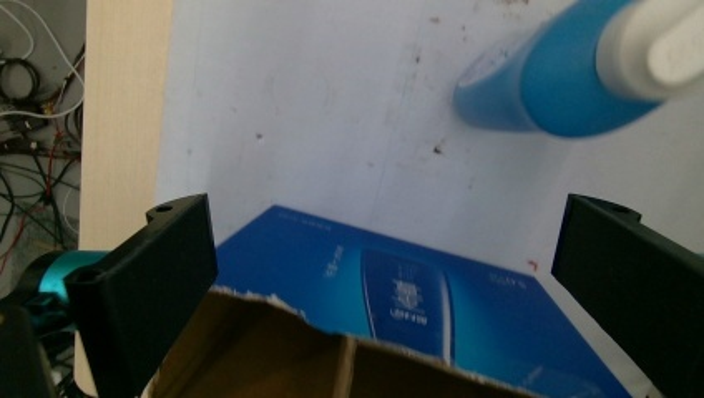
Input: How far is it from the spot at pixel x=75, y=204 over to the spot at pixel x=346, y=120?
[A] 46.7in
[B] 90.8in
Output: [A]
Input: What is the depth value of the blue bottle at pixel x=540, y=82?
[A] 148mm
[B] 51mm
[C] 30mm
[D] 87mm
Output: [A]
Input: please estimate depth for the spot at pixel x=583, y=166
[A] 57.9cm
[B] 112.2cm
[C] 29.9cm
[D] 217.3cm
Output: [C]
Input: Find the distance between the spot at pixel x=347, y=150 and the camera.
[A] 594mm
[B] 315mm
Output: [B]
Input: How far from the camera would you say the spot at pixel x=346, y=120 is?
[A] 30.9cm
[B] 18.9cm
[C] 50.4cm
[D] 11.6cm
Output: [A]
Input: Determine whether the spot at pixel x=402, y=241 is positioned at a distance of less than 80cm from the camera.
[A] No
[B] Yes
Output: [B]
